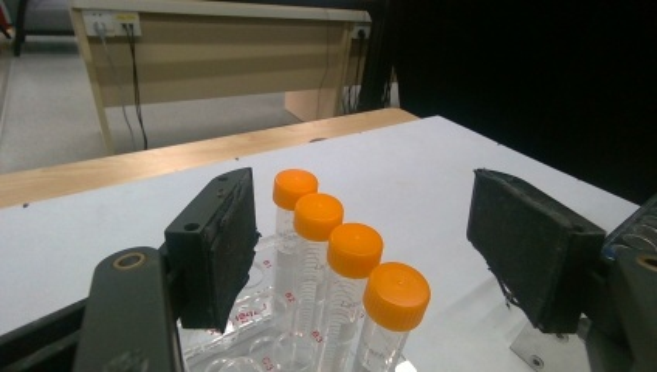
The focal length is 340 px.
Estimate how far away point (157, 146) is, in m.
1.791
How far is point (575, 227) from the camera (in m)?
0.070
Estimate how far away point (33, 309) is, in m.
0.215
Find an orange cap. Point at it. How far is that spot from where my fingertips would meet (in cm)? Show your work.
Where the fingertips would meet: at (358, 191), depth ≈ 11.2 cm
Orange cap: at (397, 292), depth ≈ 10.8 cm
Ahead = object depth - fingertip depth = 10.8 - 11.2 = -0.4 cm
Right of the fingertips ≈ 1.2 cm
Down from the fingertips ≈ 3.2 cm
Distance = √(ahead² + right² + down²) = √((-0.4)² + 1.2² + 3.2²) = 3.4 cm
